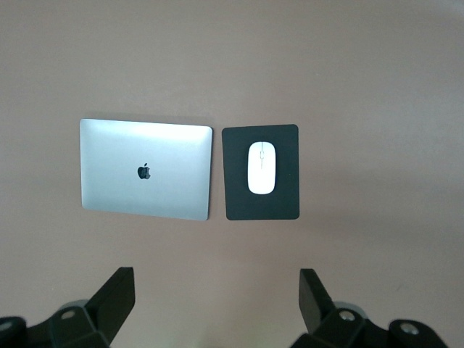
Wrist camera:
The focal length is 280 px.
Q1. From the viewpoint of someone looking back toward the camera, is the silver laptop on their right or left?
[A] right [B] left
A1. A

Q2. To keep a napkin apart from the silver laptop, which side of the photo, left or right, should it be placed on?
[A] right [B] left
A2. A

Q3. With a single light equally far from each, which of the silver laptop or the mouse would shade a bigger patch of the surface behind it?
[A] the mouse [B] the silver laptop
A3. B

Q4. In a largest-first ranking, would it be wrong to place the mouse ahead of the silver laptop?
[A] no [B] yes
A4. B

